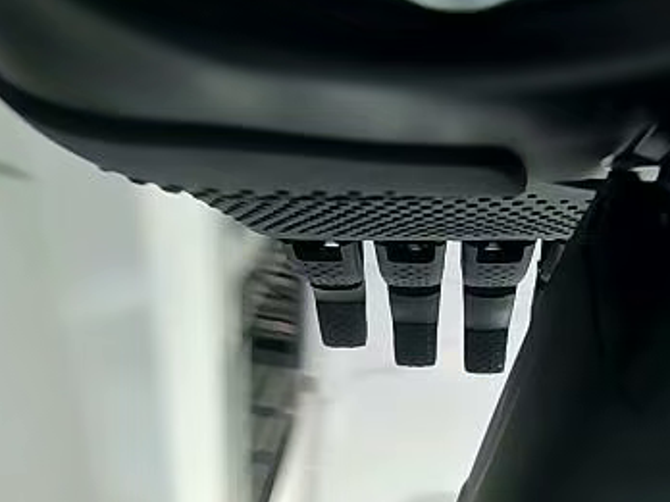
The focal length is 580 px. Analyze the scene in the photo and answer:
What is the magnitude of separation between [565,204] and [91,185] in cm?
16.1

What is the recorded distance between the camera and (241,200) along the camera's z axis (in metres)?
0.092

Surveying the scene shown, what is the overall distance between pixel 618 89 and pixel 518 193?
20 mm

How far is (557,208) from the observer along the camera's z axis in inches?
3.65

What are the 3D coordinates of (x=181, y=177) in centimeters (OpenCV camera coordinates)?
(-1.7, -0.8, 7.4)

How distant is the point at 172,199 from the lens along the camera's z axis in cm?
22.9

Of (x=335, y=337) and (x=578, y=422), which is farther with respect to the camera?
(x=335, y=337)

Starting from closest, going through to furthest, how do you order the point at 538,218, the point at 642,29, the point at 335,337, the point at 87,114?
1. the point at 642,29
2. the point at 87,114
3. the point at 538,218
4. the point at 335,337

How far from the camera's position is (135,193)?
0.208m

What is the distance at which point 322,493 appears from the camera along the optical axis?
961 millimetres

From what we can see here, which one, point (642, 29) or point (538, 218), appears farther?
point (538, 218)

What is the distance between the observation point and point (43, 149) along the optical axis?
0.206 m

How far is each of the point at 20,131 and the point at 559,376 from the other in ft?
0.751

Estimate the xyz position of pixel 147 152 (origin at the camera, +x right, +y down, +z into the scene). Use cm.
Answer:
(-1.9, -1.0, 6.8)

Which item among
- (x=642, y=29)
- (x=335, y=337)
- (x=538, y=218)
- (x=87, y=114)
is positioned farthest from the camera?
(x=335, y=337)

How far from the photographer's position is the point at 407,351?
0.197 metres

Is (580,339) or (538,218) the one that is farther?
(538,218)

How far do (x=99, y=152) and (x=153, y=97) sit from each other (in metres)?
0.014

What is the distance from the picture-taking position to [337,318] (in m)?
0.188

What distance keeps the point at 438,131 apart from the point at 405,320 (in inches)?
5.28

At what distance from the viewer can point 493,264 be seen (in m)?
0.144

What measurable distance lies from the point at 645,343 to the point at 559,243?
0.290 feet

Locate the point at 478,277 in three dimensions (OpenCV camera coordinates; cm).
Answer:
(3.8, 0.7, 15.5)
